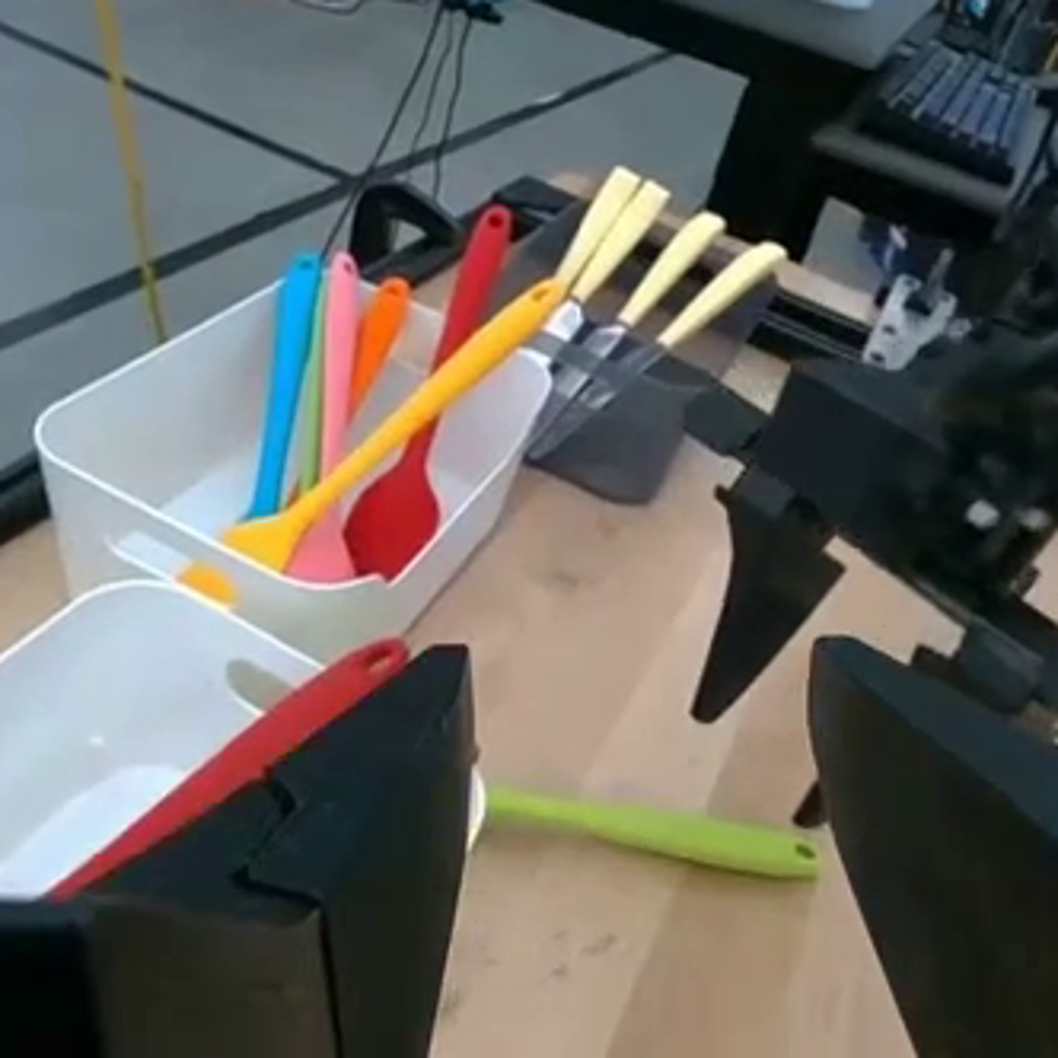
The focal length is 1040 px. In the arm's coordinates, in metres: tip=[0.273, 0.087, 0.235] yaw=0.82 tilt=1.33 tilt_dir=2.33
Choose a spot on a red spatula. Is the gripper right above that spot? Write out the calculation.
Red spatula: at (396, 514)
Going straight down, the gripper lands: below the image
Offset right in the image ≈ -0.027 m
Offset up in the image ≈ 0.289 m
Image right, in the arm's axes = (cos(yaw), sin(yaw)) = (cos(0.82), sin(0.82)) = (0.682, 0.731)
Image up, in the arm's axes = (-sin(yaw), cos(yaw)) = (-0.731, 0.682)
Move = offset right * image right + offset up * image up = -0.027 * (0.682, 0.731) + 0.289 * (-0.731, 0.682) = (-0.230, 0.177) m
Target = tip + move = (0.273, 0.087) + (-0.230, 0.177) = (0.043, 0.264) m
Length of the move = sqrt((-0.230)^2 + 0.177^2) = 0.290 m
Lined up (within 0.02 m)? 0.290 >= 0.02, so no
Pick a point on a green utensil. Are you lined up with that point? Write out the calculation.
Green utensil: at (744, 849)
Going straight down, the gripper lands: below the image
Offset right in the image ≈ 0.124 m
Offset up in the image ≈ 0.163 m
Image right, in the arm's axes = (cos(yaw), sin(yaw)) = (cos(0.82), sin(0.82)) = (0.682, 0.731)
Image up, in the arm's axes = (-sin(yaw), cos(yaw)) = (-0.731, 0.682)
Move = offset right * image right + offset up * image up = 0.124 * (0.682, 0.731) + 0.163 * (-0.731, 0.682) = (-0.035, 0.202) m
Target = tip + move = (0.273, 0.087) + (-0.035, 0.202) = (0.238, 0.289) m
Length of the move = sqrt((-0.035)^2 + 0.202^2) = 0.205 m
Lined up (within 0.02 m)? 0.205 >= 0.02, so no
